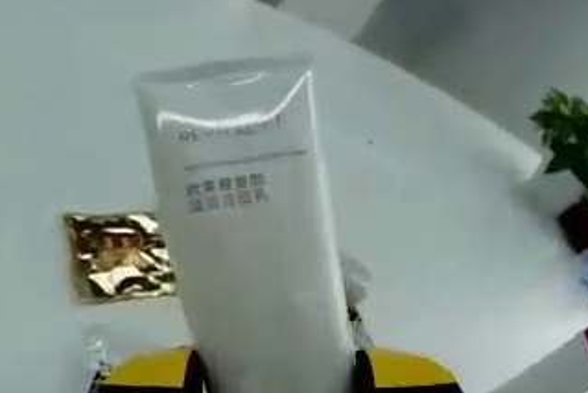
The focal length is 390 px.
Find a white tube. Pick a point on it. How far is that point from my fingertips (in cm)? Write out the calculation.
Where the fingertips would meet: pixel (258, 335), depth ≈ 12.4 cm
White tube: pixel (231, 126), depth ≈ 9.1 cm
Ahead = object depth - fingertip depth = 9.1 - 12.4 = -3.3 cm
Right of the fingertips ≈ -0.6 cm
Down from the fingertips ≈ -6.4 cm
Distance = √(ahead² + right² + down²) = √((-3.3)² + (-0.6)² + (-6.4)²) = 7.2 cm
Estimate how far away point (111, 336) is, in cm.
18.0
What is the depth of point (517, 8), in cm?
210.2
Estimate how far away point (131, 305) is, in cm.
20.0
